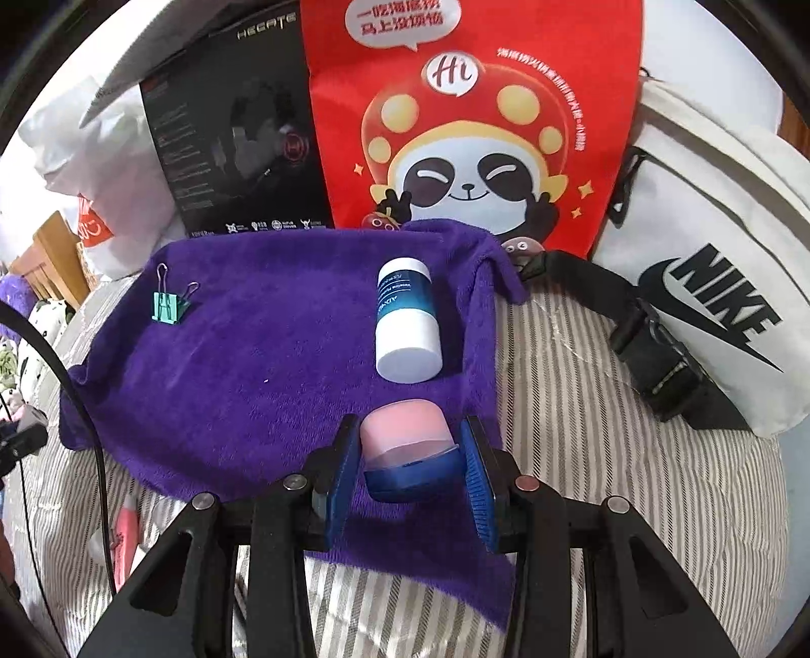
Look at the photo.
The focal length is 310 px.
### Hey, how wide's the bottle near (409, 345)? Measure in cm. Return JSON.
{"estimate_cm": 3.3}

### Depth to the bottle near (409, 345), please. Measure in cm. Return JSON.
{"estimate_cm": 15.5}

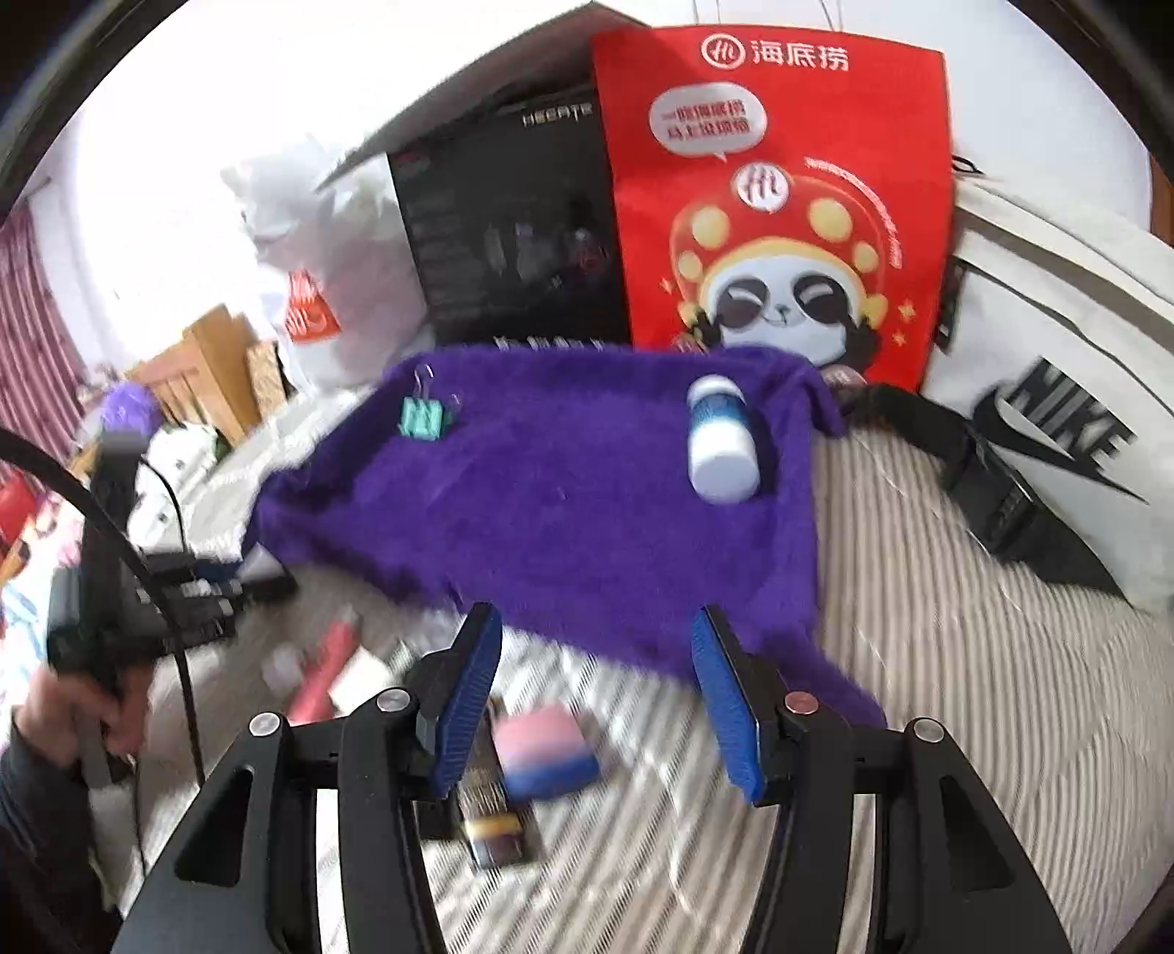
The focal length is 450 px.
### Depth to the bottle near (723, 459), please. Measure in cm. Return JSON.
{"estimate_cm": 22.0}

